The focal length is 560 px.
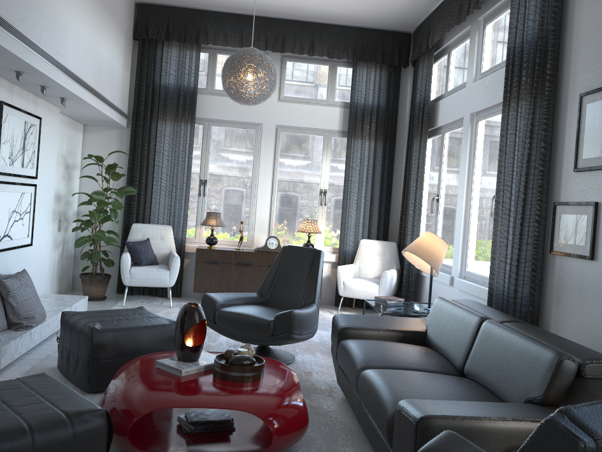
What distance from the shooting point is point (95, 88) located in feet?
16.4

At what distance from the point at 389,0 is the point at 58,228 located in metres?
4.12

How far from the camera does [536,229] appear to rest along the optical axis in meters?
3.63

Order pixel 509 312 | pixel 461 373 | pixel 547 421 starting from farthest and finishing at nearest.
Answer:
pixel 509 312 → pixel 461 373 → pixel 547 421

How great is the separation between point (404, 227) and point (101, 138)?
142 inches

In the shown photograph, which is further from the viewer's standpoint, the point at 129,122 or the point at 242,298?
the point at 129,122

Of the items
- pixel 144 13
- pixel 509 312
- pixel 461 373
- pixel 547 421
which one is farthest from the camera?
pixel 144 13

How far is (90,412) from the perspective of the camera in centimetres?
196

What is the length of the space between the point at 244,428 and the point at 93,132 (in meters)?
4.65

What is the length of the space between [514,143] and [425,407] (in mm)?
2446

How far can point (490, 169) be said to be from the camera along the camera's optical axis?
467cm

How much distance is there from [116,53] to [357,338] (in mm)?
3918

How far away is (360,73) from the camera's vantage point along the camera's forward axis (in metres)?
6.58

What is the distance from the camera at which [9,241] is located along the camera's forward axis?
4327 mm

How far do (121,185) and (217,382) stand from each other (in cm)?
440

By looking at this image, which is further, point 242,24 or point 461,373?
point 242,24

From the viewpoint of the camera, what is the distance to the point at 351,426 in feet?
9.72

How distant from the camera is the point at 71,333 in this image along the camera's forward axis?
3.36 m

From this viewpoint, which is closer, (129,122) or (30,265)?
(30,265)

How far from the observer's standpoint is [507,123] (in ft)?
13.3

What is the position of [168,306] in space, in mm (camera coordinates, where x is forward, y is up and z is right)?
(5897, -833, -1377)

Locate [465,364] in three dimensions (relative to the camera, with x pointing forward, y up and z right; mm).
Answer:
(2978, -724, 862)

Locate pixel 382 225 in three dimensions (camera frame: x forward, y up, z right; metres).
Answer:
(6.74, 0.01, 0.97)
